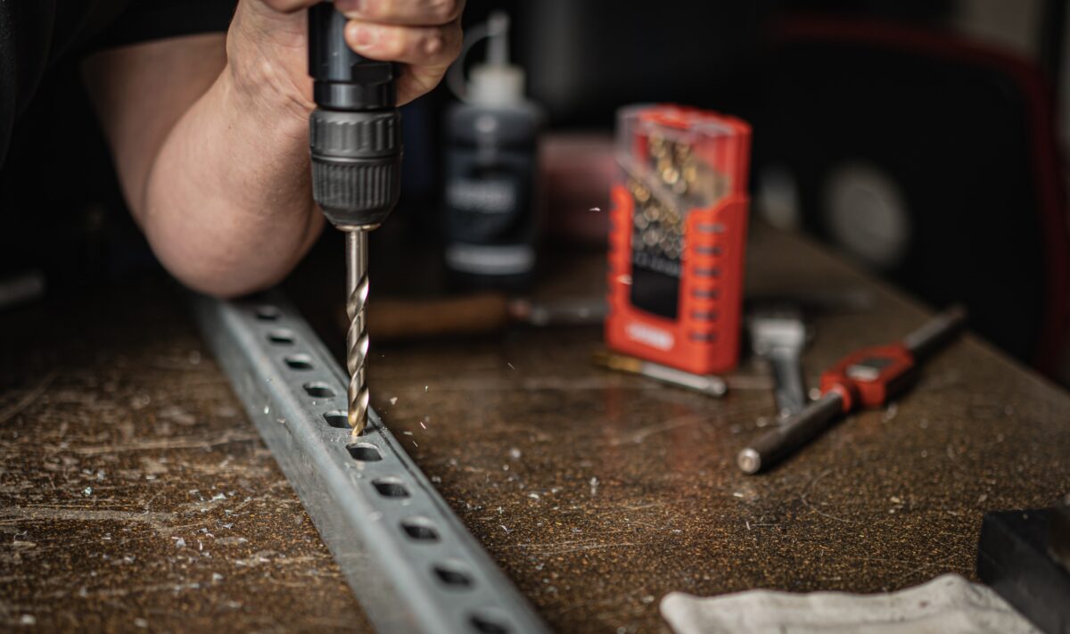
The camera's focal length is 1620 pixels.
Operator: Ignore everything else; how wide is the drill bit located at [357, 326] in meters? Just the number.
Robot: 0.008
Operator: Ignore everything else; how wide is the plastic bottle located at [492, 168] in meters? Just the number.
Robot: 0.063
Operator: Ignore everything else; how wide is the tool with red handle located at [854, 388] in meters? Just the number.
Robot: 0.031
